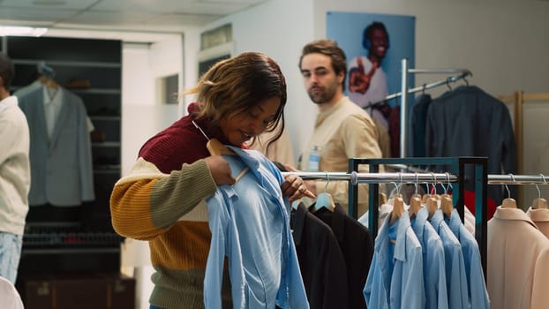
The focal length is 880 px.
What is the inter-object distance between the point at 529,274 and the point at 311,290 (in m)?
0.62

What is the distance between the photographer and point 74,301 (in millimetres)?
6914

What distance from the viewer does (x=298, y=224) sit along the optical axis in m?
2.59

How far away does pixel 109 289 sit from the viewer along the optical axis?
7039mm

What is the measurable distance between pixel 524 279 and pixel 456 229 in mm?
246

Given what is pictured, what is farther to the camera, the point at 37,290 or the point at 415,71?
the point at 37,290

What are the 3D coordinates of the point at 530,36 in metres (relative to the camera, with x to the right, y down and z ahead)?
(1.85, -0.85, 6.37)

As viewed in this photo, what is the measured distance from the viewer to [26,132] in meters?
4.31

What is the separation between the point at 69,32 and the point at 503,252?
6232mm

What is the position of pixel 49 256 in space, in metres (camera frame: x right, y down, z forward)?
(-1.96, 0.89, 7.71)

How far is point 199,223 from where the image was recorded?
1.97 meters

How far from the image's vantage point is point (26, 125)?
4324 millimetres

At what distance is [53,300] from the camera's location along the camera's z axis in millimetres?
6832

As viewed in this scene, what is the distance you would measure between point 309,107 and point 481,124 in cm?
116

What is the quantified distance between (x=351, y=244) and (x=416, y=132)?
289cm

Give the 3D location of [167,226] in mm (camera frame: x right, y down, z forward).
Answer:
(-223, 149, 1831)

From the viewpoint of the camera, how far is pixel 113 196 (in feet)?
6.18

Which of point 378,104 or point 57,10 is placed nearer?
point 378,104

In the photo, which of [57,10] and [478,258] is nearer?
[478,258]

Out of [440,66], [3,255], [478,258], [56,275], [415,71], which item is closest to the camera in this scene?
[478,258]

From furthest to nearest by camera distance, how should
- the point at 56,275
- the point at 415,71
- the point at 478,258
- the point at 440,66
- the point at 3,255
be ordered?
the point at 56,275 > the point at 440,66 > the point at 415,71 > the point at 3,255 > the point at 478,258

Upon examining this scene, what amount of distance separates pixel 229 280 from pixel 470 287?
752mm

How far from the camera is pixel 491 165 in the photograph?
5.30m
